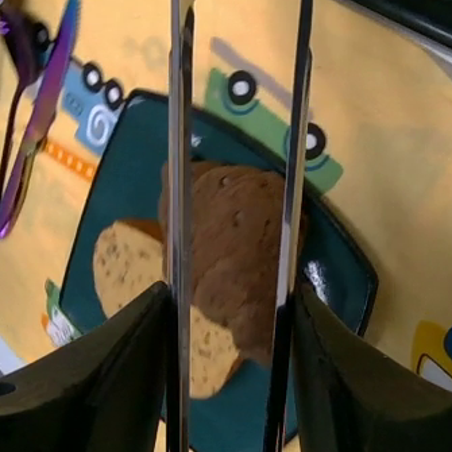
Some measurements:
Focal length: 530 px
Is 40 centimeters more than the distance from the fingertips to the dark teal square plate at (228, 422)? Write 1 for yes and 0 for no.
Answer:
1
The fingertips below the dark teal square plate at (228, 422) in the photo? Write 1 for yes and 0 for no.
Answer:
0.
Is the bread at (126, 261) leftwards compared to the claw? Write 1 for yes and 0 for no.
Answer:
1
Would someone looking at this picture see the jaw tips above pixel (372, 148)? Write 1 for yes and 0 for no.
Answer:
0.
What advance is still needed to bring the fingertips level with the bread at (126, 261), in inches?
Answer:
3.8 inches.
